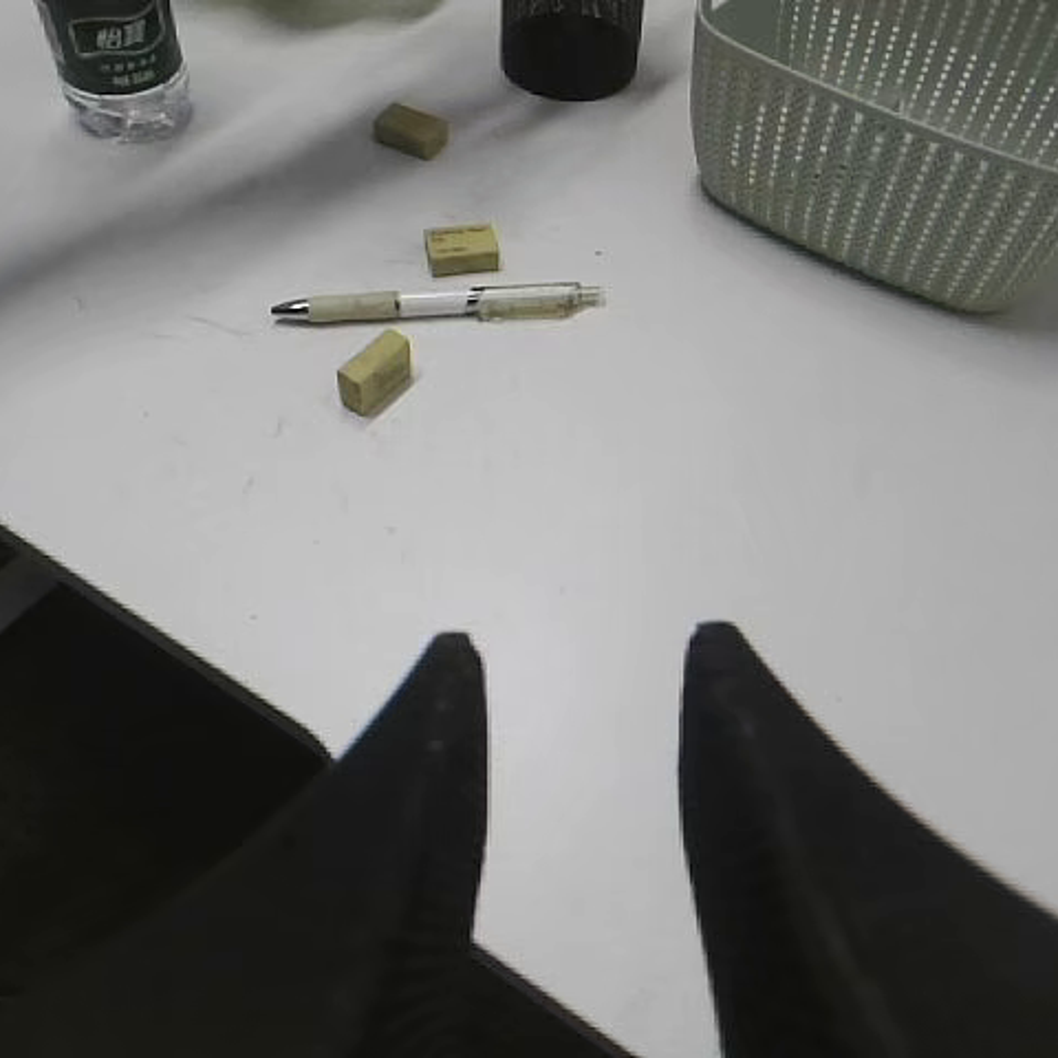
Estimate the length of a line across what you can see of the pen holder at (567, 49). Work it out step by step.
True span ≈ 7.5 cm
Opposite edges: (501, 50), (638, 50)
Span in pixels = 638 − 501 = 137 px
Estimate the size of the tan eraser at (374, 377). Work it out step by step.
True span ≈ 3.4 cm
Opposite edges: (345, 402), (409, 348)
Span in pixels = √((409 − 345)² + (402 − 348)²) = 84 px
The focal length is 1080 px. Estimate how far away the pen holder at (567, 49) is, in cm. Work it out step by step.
Distance from the camera = focal length × true span ÷ span in pixels = 1080 × 7.5 ÷ 137 = 59.1 cm
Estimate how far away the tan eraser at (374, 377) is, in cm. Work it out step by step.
Distance from the camera = focal length × true span ÷ span in pixels = 1080 × 3.4 ÷ 84 = 43.7 cm
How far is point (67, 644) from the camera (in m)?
1.144
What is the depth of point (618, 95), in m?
0.599
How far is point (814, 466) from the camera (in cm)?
44.4
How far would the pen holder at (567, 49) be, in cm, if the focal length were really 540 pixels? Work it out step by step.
Distance from the camera = focal length × true span ÷ span in pixels = 540 × 7.5 ÷ 137 = 29.6 cm
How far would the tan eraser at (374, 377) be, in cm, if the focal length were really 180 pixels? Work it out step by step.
Distance from the camera = focal length × true span ÷ span in pixels = 180 × 3.4 ÷ 84 = 7.3 cm
